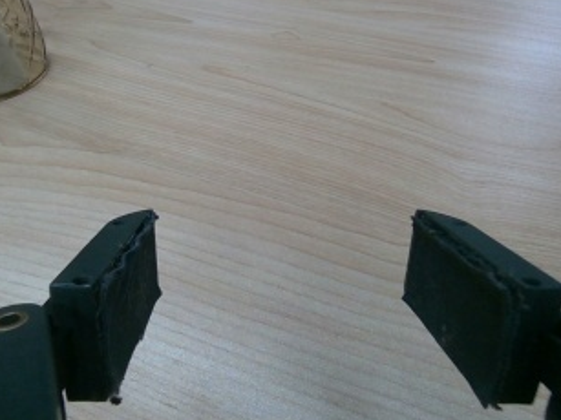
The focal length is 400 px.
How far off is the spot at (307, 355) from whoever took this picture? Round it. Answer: Approximately 15 centimeters.
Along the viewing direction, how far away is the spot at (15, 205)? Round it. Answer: Approximately 18 centimeters.
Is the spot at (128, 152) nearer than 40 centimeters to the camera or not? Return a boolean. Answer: True
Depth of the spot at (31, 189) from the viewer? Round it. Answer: Approximately 19 centimeters.
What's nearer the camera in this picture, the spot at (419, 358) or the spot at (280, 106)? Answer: The spot at (419, 358).
